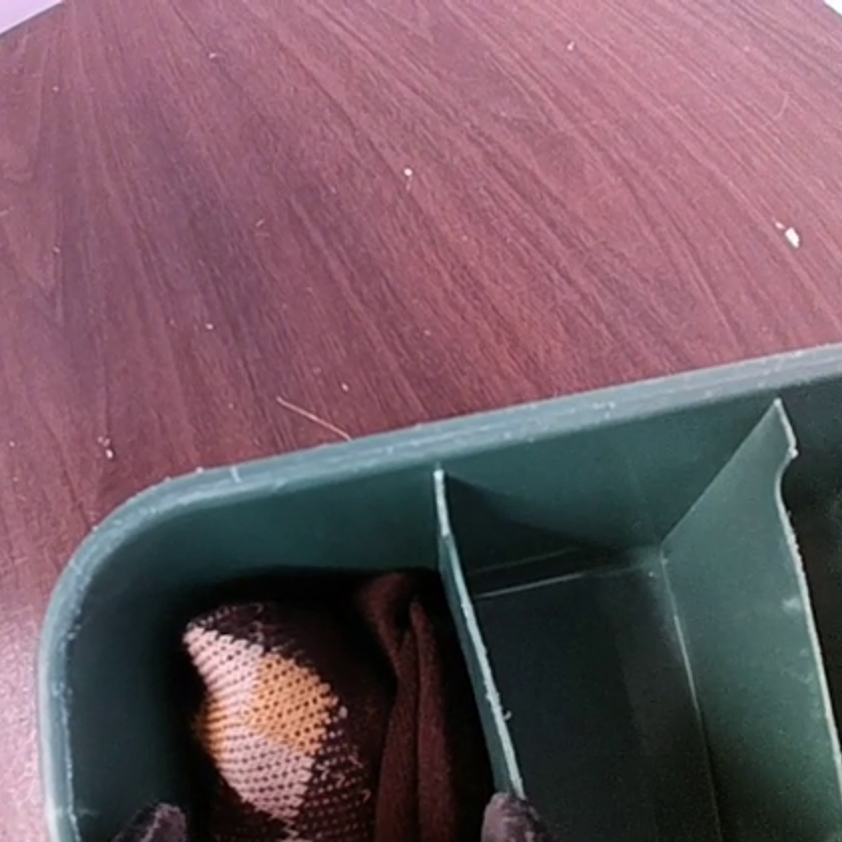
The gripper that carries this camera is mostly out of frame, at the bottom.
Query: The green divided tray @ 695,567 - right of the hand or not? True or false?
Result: true
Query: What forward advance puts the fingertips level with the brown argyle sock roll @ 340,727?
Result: about 0.8 inches
